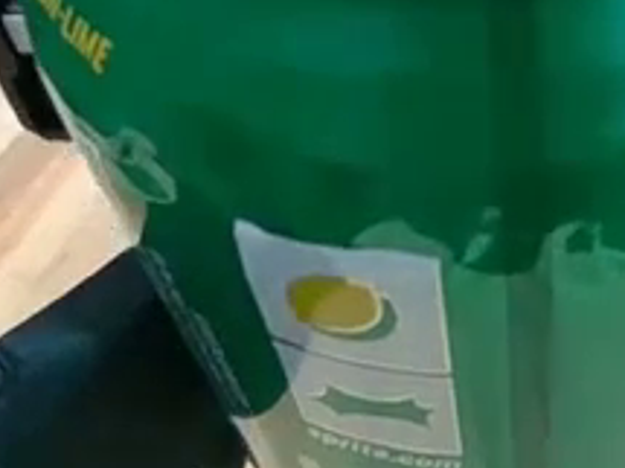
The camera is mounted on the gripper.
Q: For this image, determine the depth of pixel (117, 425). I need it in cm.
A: 7.7 cm from the camera.
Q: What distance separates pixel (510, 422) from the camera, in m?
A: Approximately 0.074 m.
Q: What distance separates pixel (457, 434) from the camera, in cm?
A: It's roughly 7.6 cm from the lens.
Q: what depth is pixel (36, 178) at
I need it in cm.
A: 39.6 cm or so.
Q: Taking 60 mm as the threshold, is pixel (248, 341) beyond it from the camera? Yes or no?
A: yes
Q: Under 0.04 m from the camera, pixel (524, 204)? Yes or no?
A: no
